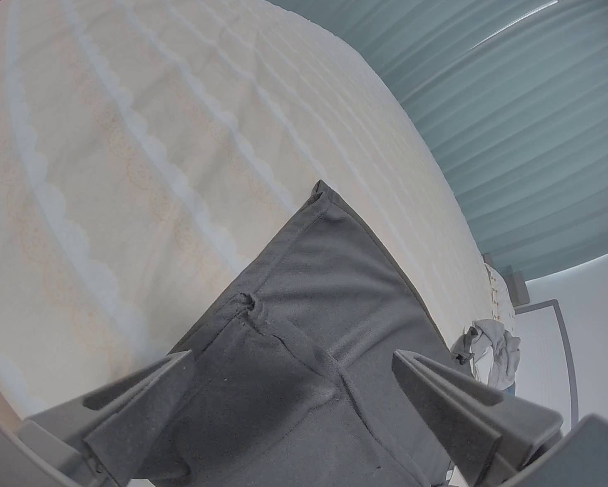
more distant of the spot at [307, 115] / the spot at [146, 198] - The spot at [307, 115].
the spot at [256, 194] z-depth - 17.5 cm.
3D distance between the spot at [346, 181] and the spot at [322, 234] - 11.2 cm.
